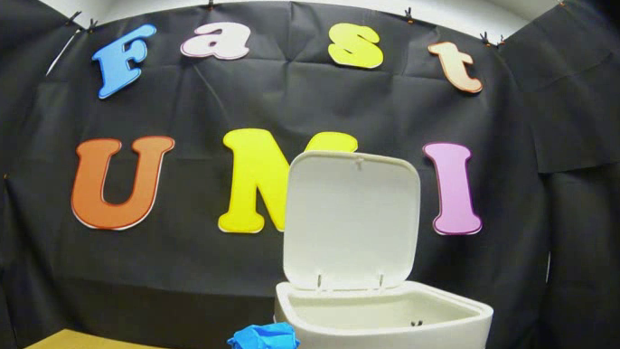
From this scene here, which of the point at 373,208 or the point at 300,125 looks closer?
the point at 373,208

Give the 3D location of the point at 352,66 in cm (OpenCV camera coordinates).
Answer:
(13.7, -38.1, 82.8)

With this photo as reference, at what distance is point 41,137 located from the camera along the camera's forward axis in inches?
21.41

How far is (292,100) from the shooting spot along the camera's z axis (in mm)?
755

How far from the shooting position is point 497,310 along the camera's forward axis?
0.627m

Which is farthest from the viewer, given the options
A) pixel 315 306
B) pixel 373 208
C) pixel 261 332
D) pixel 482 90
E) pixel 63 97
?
pixel 482 90

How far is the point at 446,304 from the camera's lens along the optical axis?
24.8 cm

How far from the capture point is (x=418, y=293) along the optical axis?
310mm

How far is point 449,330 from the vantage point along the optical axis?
154 mm

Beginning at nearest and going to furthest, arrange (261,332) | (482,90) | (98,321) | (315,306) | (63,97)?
(261,332) → (315,306) → (98,321) → (63,97) → (482,90)

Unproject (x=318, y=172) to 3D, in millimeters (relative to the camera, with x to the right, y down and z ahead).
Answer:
(10, -3, 344)

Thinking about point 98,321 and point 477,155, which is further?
point 477,155

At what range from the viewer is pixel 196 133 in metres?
0.677

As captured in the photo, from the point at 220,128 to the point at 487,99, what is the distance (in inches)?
34.71

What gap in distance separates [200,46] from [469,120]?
2.787ft

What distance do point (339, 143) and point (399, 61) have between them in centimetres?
44.7

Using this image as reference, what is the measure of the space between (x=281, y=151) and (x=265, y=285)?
1.169 ft

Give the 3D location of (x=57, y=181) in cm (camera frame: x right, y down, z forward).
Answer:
(-64.5, -2.7, 54.2)

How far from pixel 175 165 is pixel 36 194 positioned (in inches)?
16.18

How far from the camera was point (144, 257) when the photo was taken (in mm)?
543

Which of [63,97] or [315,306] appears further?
[63,97]

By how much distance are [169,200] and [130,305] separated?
297 mm

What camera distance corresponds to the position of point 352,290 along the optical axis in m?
0.331
